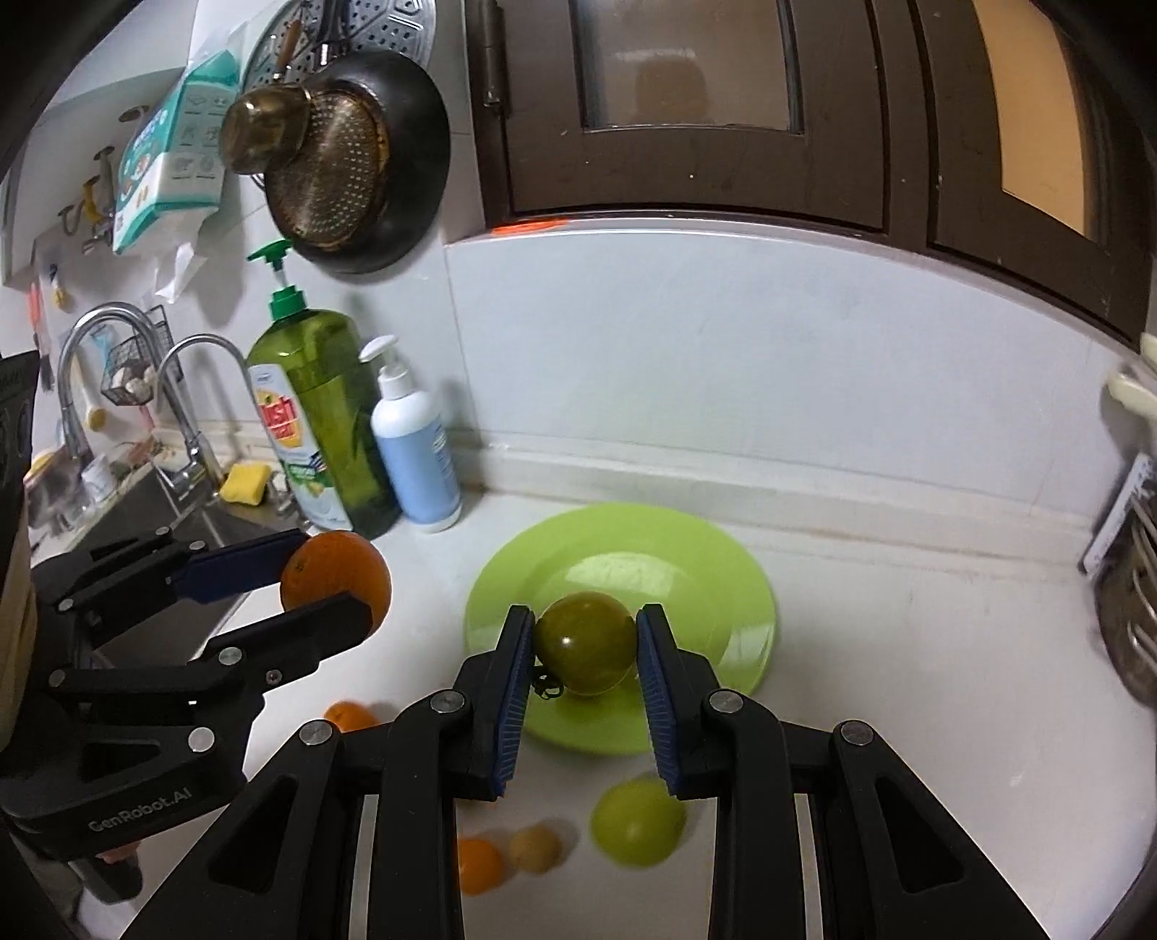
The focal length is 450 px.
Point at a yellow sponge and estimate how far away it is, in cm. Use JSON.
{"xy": [243, 484], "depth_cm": 50.0}
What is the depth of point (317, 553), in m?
0.12
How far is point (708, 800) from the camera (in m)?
0.21
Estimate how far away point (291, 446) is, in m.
0.34
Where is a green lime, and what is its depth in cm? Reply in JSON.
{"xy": [636, 823], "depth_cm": 16.6}
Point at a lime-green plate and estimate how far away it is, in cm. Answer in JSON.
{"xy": [633, 553], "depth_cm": 36.4}
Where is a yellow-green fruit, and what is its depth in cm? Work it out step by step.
Location: (584, 638)
Edges: (554, 603), (623, 678)
Apparent size = sqrt((623 - 554)**2 + (678 - 603)**2) = 102 px
True size ~ 2.7 cm
Depth = focal length * true size / apparent size = 450 * 2.7 / 102 = 11.9 cm
